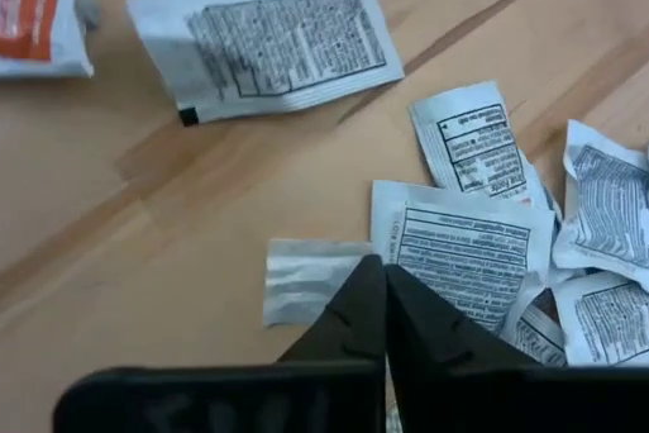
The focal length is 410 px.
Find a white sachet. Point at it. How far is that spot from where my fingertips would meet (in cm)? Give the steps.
Where the fingertips would meet: pixel (385, 281), depth ≈ 11.0 cm
White sachet: pixel (266, 46), depth ≈ 9.7 cm
Forward = object depth - fingertip depth = 9.7 - 11.0 = -1.3 cm
Right of the fingertips ≈ -2.9 cm
Down from the fingertips ≈ -5.8 cm
Total distance = sqrt(forward^2 + right^2 + down^2) = sqrt((-1.3)^2 + (-2.9)^2 + (-5.8)^2) = 6.6 cm
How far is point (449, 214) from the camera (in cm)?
11.3
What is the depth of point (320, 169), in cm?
10.6
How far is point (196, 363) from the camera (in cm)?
9.8
